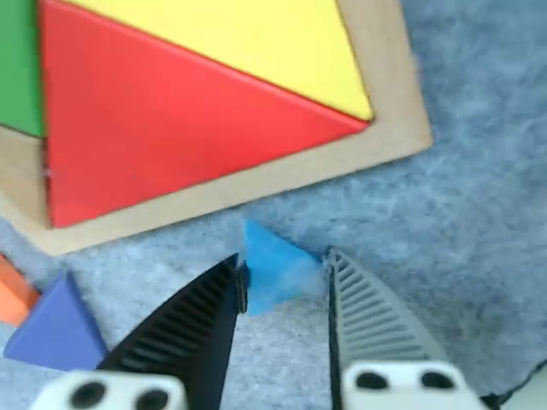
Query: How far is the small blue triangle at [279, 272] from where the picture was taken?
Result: I'd say 11.9 cm.
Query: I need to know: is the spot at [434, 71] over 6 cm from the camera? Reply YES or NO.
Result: YES
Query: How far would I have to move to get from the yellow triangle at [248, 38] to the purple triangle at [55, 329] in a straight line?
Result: Just about 13.8 cm.
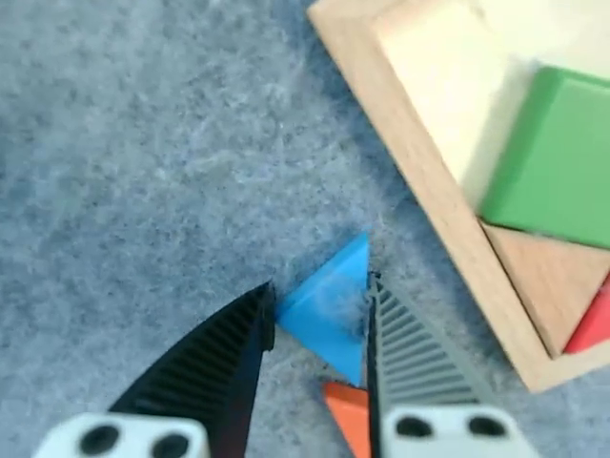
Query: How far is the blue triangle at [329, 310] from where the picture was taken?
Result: I'd say 11.6 cm.
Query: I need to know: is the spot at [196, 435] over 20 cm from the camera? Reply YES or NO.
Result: NO
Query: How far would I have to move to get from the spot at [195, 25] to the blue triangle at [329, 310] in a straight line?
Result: Just about 7.6 cm.
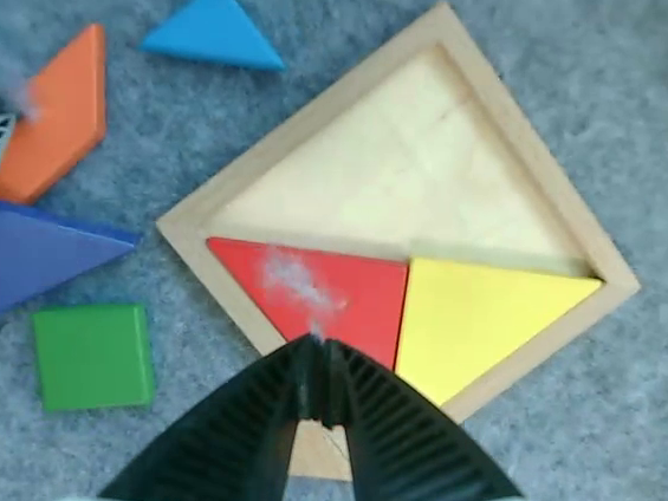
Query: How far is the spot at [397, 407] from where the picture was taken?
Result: I'd say 10.0 cm.
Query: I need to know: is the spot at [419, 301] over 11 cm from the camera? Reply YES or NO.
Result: YES
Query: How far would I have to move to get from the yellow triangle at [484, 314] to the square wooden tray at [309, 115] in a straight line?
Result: Just about 9.0 cm.
